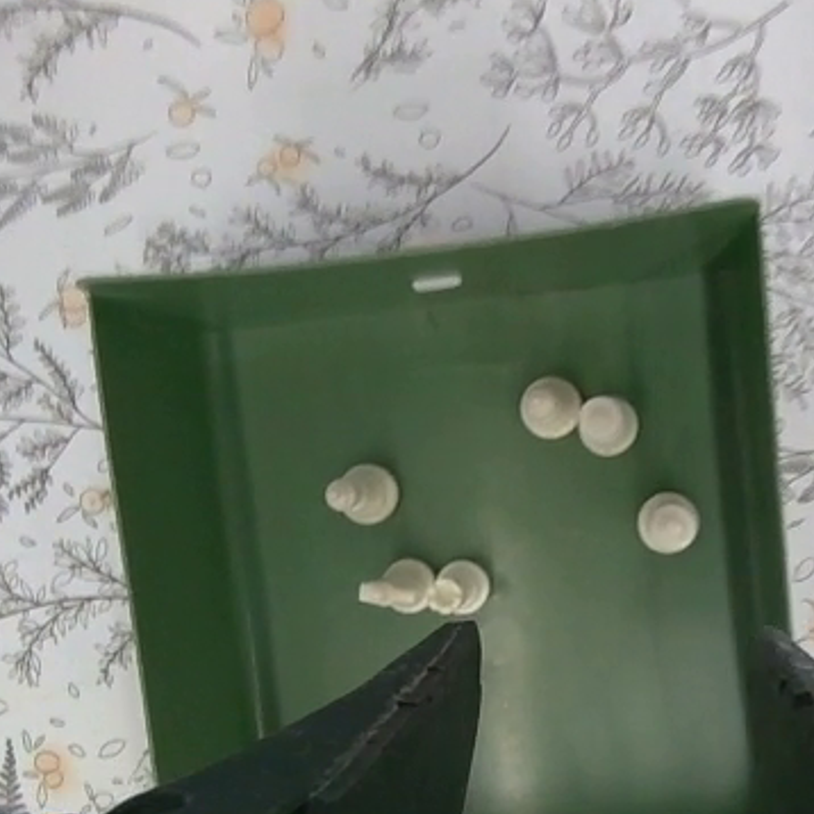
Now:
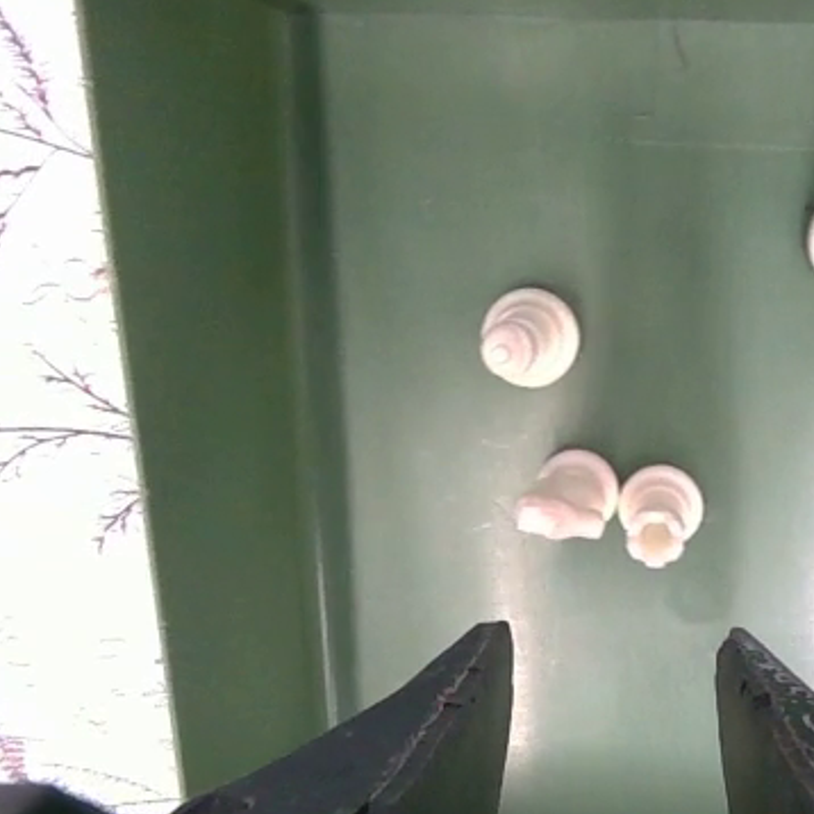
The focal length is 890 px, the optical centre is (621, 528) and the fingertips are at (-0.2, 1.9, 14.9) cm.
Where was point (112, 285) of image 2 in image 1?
[113, 499]
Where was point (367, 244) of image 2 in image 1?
[266, 453]
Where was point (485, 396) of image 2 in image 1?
[348, 536]
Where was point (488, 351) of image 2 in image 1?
[340, 503]
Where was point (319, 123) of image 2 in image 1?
[233, 390]
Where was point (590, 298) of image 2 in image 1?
[401, 465]
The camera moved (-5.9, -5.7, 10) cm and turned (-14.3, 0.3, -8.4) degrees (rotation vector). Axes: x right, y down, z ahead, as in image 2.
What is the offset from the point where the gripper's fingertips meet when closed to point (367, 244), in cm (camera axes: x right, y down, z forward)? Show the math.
Same point in image 1: (266, 453)
Lens distortion: small
Corrected for the turn = (266, 453) rotated by (14.3, -0.3, 8.4) degrees = (271, 163)
Disparity in x = 271 − 367 = -96 px
Pixels from centre = 271 − 621 = -350 px
Depth = (focal length × move right − pixels from centre × move ahead) ÷ disparity = (890 × (-5.9) − (-350) × 10) ÷ (-96) = (-5251 − (-3500)) ÷ (-96) = -1751 ÷ (-96) = 18.2 cm
Right of the camera = (x − centre x) × depth ÷ focal length = (367 − 621) × 18.2 ÷ 890 = -5.2 cm
Down from the camera = (y − centre y) × depth ÷ focal length = (244 − 528) × 18.2 ÷ 890 = -5.8 cm
From the fingertips = (right, down, depth) − fingertips = (-5.2, -5.8, 18.2) − (-0.2, 1.9, 14.9) = (-5.0, -7.7, 3.3) cm
Is that point where the fingertips would close? no
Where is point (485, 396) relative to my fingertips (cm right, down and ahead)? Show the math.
Same point in image 1: (348, 536)
Lens distortion: small
Corrected for the turn = (348, 536) rotated by (14.3, -0.3, 8.4) degrees = (352, 268)
Disparity in x = 352 − 485 = -133 px
Pixels from centre = 352 − 621 = -269 px
Depth = (focal length × move right − pixels from centre × move ahead) ÷ disparity = (890 × (-5.9) − (-269) × 10) ÷ (-133) = (-5251 − (-2690)) ÷ (-133) = -2561 ÷ (-133) = 19.3 cm
Right of the camera = (x − centre x) × depth ÷ focal length = (485 − 621) × 19.3 ÷ 890 = -2.9 cm
Down from the camera = (y − centre y) × depth ÷ focal length = (396 − 528) × 19.3 ÷ 890 = -2.9 cm
From the fingertips = (right, down, depth) − fingertips = (-2.9, -2.9, 19.3) − (-0.2, 1.9, 14.9) = (-2.7, -4.8, 4.4) cm
Is that point where the fingertips would close? no
